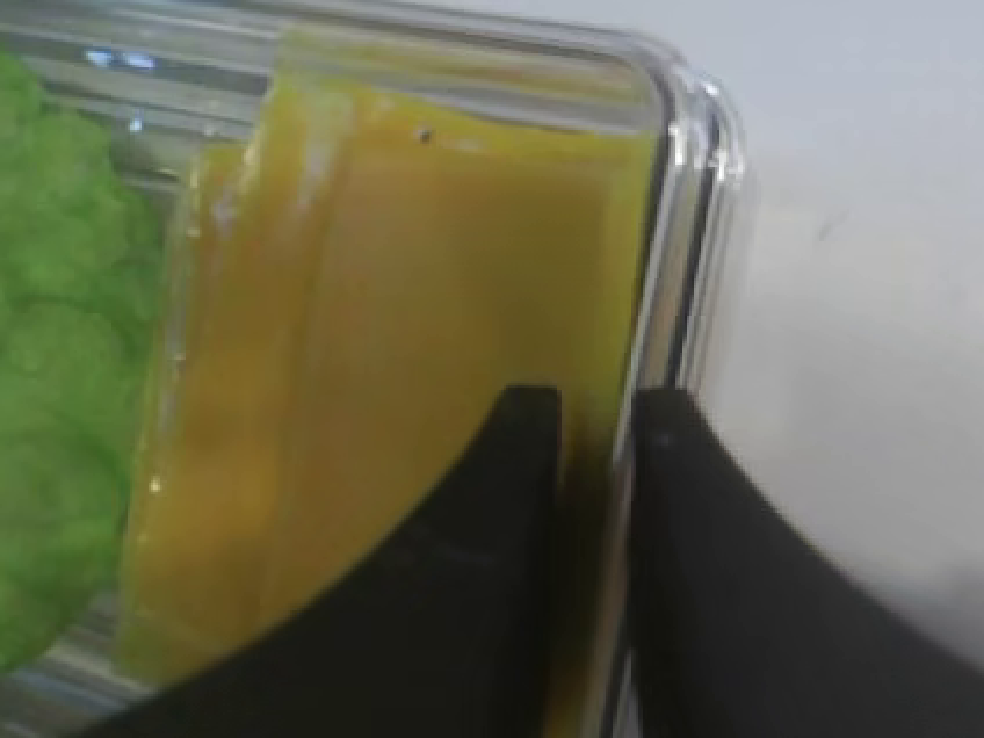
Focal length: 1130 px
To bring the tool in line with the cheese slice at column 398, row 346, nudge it left.
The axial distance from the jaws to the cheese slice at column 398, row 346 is 0.044 metres.
